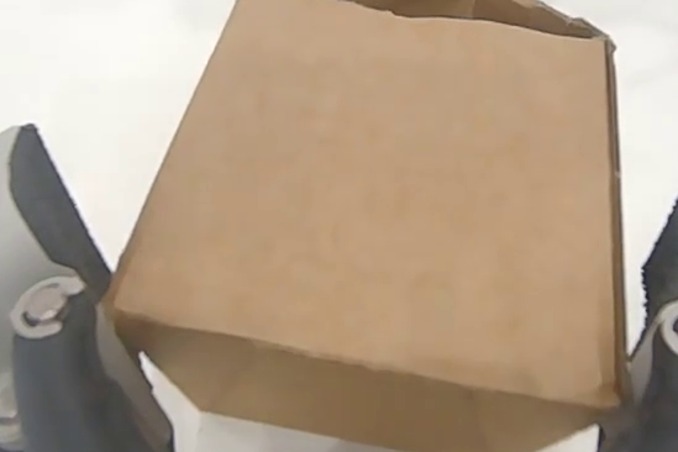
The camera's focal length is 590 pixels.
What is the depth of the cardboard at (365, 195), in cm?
10.2
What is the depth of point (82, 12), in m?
0.238
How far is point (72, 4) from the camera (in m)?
0.241
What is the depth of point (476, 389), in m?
0.087
